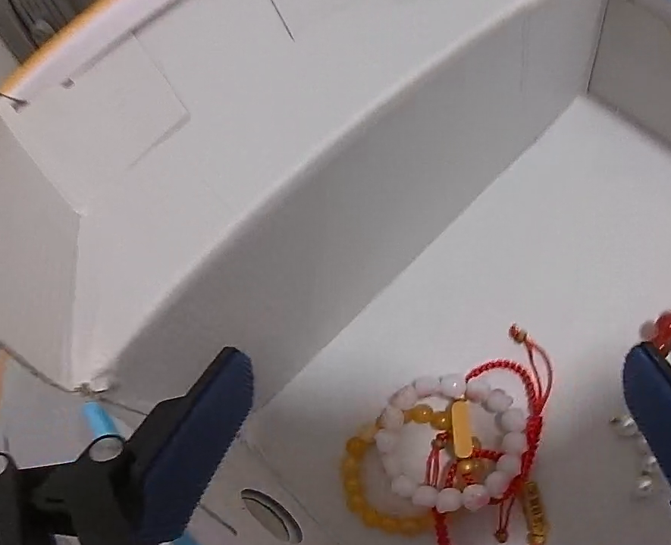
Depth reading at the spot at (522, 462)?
7.6 inches
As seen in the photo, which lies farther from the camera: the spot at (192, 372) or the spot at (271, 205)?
the spot at (192, 372)
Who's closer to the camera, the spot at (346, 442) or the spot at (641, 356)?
the spot at (641, 356)
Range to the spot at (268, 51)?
13.6 inches
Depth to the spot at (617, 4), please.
8.1 inches
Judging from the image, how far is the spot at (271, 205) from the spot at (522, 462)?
6.3 inches
